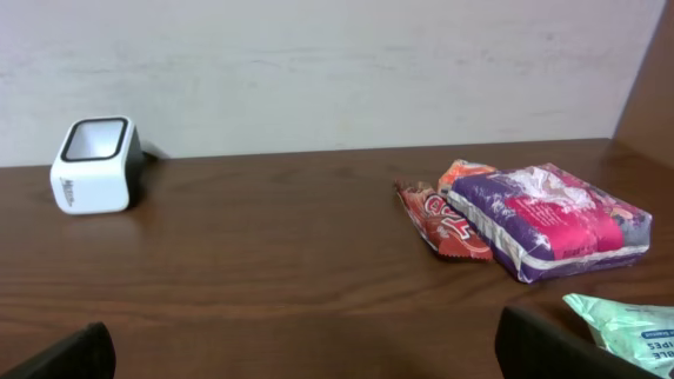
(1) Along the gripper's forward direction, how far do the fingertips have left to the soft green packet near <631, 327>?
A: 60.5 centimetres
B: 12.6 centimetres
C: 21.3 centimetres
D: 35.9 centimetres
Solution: B
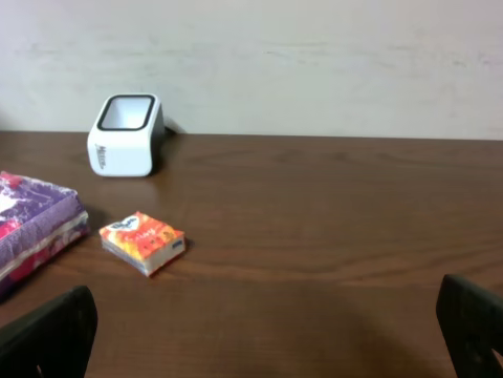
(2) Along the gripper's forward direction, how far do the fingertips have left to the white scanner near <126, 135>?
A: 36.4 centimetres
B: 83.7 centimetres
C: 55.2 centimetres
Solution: A
